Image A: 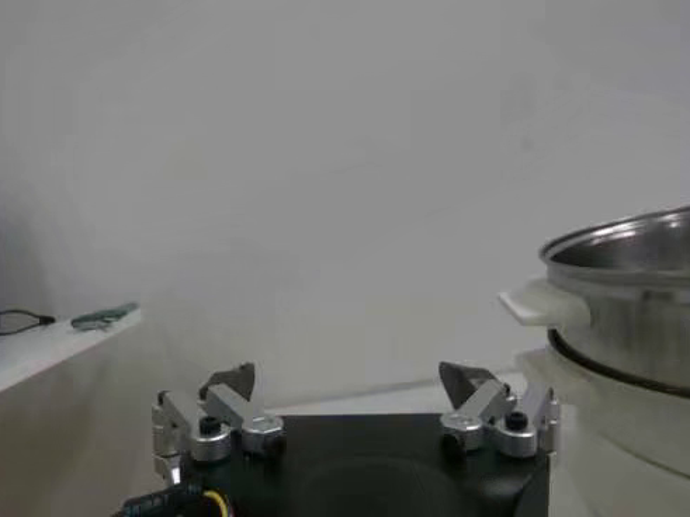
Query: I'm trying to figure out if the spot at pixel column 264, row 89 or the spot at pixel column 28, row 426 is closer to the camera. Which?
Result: the spot at pixel column 264, row 89
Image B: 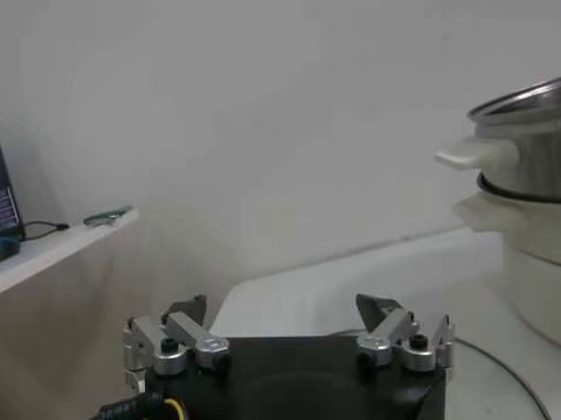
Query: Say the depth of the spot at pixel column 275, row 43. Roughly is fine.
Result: 654 mm
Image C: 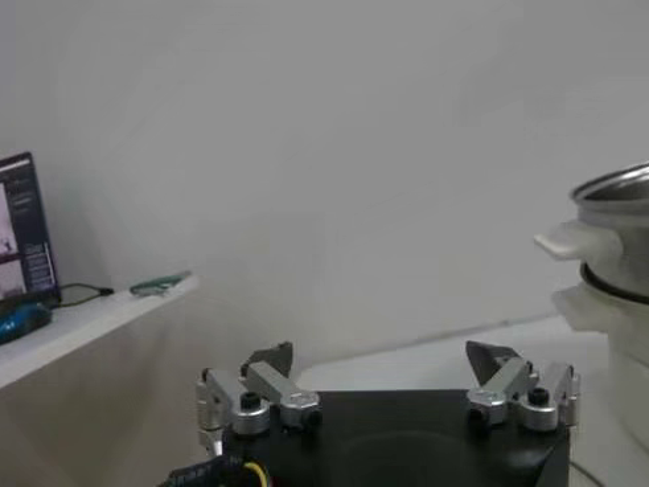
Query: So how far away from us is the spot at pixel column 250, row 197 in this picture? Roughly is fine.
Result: 742 mm
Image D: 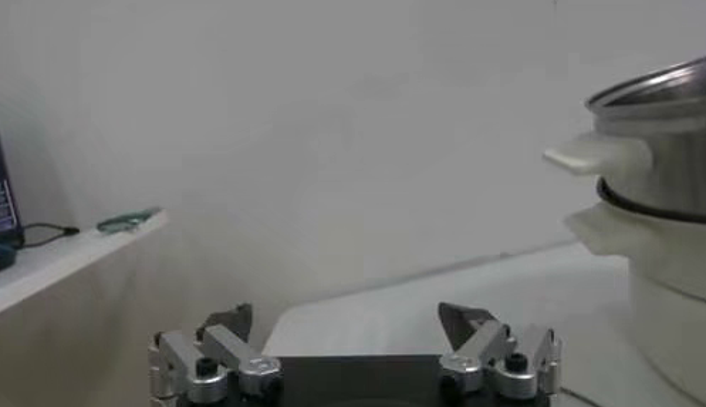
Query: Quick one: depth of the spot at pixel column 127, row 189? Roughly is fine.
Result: 746 mm
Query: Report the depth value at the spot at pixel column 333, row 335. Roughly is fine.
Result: 594 mm
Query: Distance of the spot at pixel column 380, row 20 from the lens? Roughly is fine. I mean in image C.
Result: 645 mm
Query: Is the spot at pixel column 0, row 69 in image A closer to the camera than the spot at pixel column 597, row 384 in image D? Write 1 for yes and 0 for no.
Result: 0
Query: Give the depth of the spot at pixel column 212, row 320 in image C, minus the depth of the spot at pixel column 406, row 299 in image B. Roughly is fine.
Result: 289 mm
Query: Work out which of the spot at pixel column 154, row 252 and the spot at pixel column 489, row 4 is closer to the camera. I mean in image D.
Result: the spot at pixel column 489, row 4
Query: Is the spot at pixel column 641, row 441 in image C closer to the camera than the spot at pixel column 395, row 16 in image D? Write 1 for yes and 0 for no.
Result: 1
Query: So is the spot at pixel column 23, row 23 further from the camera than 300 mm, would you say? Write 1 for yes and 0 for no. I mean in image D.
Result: 1
